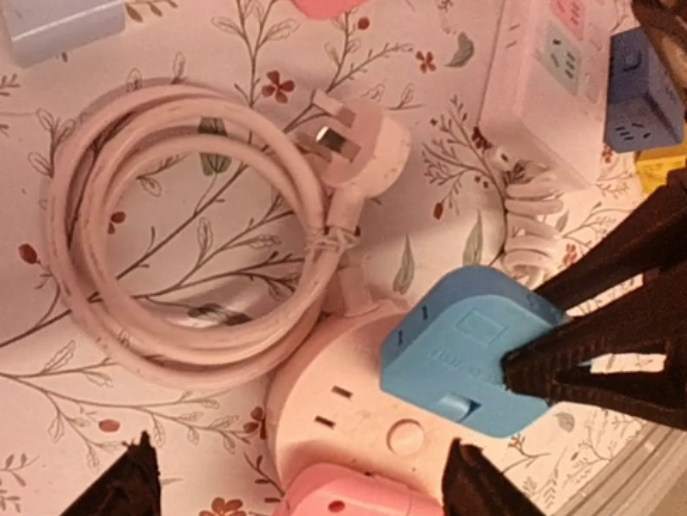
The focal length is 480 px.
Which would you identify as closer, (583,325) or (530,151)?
(583,325)

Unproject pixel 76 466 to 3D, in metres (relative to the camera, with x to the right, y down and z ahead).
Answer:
(-0.101, 0.083, 0.154)

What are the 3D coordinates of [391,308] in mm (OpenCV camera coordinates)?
(18, 19, 178)

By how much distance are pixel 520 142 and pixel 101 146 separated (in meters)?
0.194

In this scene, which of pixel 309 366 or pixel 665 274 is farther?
pixel 309 366

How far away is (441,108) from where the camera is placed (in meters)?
0.231

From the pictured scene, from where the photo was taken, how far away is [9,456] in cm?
14.1

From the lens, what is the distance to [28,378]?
0.146 metres

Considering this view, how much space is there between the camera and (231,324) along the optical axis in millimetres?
183

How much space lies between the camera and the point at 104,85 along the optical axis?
0.156m

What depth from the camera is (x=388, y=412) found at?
169 mm

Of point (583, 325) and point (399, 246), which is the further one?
point (399, 246)

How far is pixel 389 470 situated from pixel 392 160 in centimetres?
11.5

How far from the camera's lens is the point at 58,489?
151mm

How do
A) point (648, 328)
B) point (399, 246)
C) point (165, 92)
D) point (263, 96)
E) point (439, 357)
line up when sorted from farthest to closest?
point (399, 246), point (263, 96), point (165, 92), point (439, 357), point (648, 328)

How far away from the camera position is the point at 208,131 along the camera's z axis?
173mm

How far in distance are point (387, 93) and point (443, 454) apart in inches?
6.29

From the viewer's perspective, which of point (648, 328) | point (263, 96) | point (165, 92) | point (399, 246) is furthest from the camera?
point (399, 246)

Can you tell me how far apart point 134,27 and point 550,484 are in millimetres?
360

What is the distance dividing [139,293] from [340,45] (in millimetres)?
138

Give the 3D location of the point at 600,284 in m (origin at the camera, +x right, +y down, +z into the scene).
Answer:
(0.086, 0.010, 0.145)

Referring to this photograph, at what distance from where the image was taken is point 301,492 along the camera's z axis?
0.151 m

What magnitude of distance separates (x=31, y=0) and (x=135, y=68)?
0.165ft
